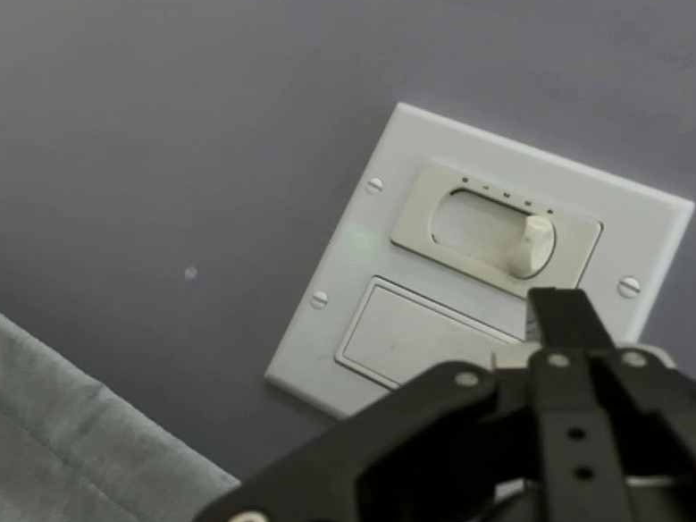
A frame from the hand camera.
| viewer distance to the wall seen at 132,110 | 29.7cm |
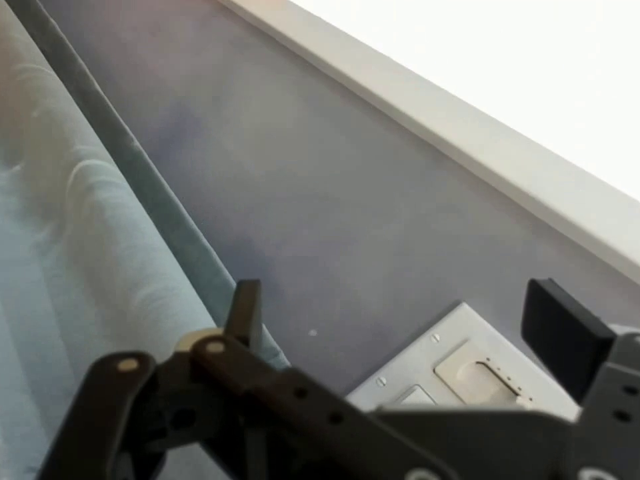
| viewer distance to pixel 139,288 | 21.4cm |
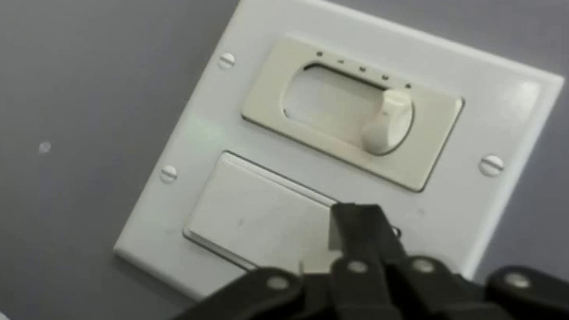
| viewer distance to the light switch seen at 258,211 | 18.7cm |
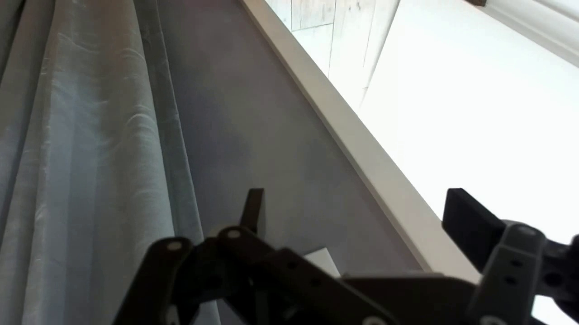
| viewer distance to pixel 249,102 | 58.3cm |
